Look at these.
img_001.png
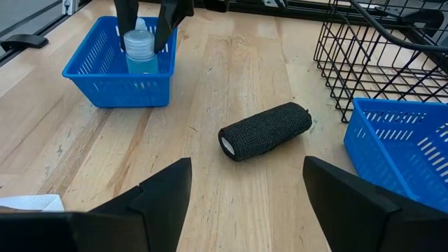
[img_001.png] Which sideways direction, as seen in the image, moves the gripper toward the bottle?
left

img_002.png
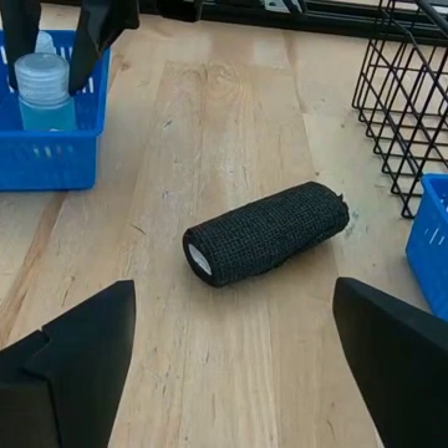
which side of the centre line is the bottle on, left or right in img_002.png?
left

